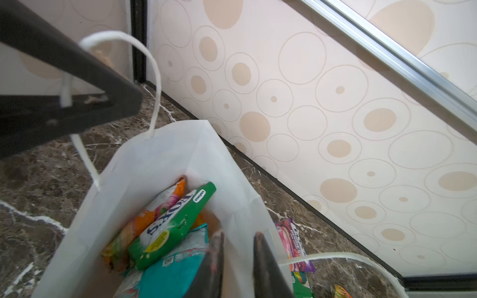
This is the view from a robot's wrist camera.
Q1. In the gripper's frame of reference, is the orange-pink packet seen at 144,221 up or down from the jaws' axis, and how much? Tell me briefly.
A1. Go 12.0 centimeters down.

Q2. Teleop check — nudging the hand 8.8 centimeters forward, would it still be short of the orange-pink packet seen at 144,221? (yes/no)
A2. yes

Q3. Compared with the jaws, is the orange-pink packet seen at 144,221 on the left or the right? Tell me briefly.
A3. Left, judging by the image.

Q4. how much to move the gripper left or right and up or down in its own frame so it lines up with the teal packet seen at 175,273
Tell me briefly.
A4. The gripper should go 6.9 centimeters left and 11.4 centimeters down.

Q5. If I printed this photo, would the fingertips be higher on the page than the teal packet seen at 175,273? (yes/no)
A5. Yes.

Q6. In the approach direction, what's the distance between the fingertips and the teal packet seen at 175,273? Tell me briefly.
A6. Still 4.6 centimeters.

